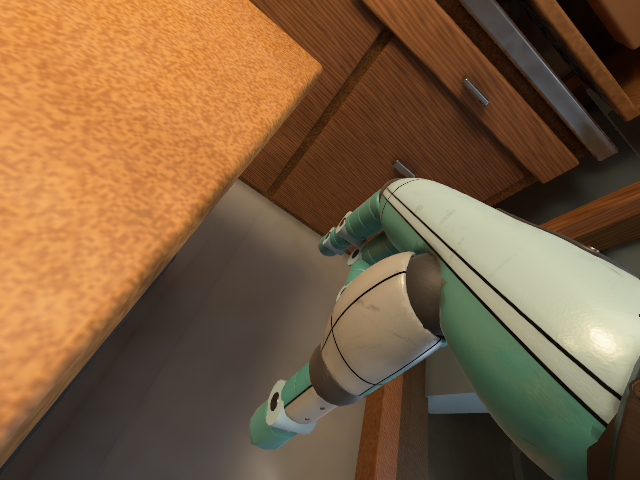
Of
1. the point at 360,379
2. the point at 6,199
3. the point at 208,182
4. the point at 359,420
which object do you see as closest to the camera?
the point at 360,379

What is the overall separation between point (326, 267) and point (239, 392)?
32.11 inches

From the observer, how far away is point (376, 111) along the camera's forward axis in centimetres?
113.2

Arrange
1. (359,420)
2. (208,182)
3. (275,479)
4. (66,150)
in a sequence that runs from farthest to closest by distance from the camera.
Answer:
(359,420), (275,479), (208,182), (66,150)

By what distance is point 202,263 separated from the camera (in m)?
1.291

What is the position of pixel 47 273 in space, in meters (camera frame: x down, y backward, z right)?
(0.022, -0.186, -0.181)

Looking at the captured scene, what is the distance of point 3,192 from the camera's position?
0.192 m

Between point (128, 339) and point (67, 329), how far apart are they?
103.9 cm

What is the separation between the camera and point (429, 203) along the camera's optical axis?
0.334 feet

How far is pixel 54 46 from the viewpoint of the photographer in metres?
0.264

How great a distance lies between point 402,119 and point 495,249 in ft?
3.934

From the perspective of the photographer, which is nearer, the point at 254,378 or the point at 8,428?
the point at 8,428

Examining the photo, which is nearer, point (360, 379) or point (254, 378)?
point (360, 379)

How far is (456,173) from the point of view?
1227 millimetres

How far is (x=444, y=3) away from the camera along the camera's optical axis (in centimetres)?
87.5

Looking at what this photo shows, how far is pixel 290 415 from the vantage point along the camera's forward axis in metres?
0.125

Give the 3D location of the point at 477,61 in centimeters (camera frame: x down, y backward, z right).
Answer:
(-57.9, -90.7, 51.1)

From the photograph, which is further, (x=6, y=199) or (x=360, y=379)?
(x=6, y=199)

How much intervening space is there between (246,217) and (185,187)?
51.43 inches

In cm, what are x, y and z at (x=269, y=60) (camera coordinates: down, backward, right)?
(-30.0, -46.8, -8.4)

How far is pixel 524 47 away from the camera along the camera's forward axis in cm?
86.0

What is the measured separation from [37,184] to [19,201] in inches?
0.69

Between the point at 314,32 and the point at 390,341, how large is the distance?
1194mm
